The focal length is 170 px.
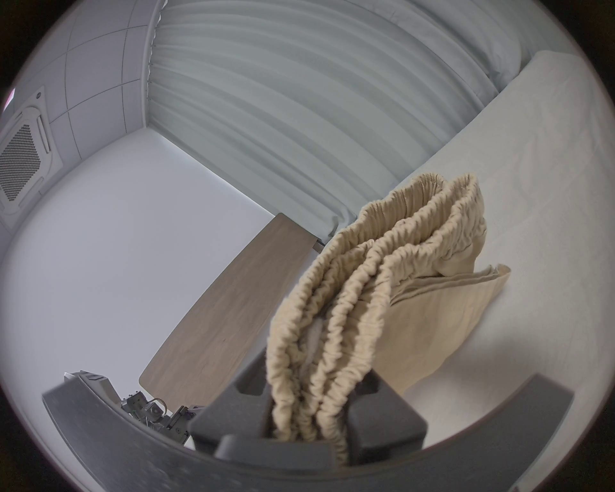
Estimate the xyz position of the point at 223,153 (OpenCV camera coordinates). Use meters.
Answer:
(-0.664, -0.741, 1.140)

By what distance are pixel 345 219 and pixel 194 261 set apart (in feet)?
3.505

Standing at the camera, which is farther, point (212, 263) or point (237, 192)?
point (237, 192)

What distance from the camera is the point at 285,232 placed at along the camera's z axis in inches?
50.39

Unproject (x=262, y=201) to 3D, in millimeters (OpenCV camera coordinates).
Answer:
(-361, -364, 1306)

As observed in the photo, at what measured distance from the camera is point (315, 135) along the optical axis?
2.734 ft

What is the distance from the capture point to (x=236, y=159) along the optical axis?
1.138 metres

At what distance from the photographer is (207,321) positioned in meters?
0.781

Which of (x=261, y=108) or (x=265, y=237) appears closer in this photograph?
(x=261, y=108)

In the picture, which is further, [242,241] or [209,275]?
[242,241]

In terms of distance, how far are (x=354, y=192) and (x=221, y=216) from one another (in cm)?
98.6

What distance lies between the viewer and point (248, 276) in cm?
100.4

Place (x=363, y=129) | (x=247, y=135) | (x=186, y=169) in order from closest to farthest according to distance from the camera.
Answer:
(x=363, y=129) → (x=247, y=135) → (x=186, y=169)

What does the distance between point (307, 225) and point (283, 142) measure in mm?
621

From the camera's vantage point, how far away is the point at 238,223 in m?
1.232

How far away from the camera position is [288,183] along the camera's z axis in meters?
1.135

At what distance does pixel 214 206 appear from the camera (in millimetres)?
1204

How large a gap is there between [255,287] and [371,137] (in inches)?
42.30

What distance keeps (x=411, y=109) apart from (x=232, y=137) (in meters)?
1.154

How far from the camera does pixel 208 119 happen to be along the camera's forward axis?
972 mm

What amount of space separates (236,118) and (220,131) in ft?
0.677

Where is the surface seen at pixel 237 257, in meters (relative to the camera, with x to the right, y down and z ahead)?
(-0.450, 0.069, 1.033)

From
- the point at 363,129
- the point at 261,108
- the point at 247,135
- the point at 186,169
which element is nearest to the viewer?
the point at 363,129
